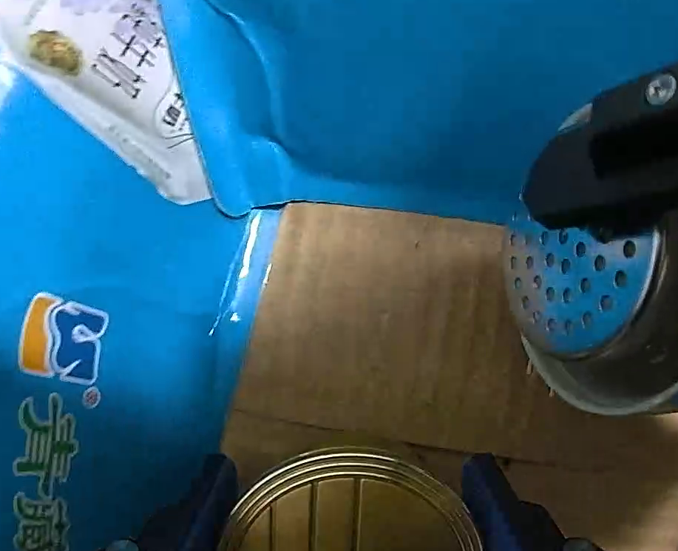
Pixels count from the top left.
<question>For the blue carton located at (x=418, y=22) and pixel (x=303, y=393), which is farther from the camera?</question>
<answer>Pixel (x=303, y=393)</answer>
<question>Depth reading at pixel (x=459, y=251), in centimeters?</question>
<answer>13.8 cm</answer>
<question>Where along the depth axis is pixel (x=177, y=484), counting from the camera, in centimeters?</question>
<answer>11.1 cm</answer>
